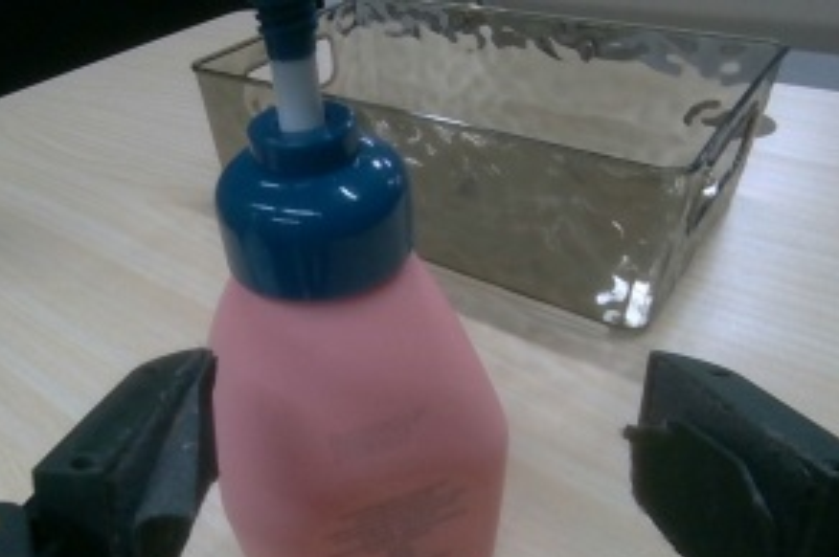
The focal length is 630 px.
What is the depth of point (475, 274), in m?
0.30
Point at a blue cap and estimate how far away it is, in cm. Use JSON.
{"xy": [311, 190], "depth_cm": 10.8}
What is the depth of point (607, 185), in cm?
22.7
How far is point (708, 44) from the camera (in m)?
0.32
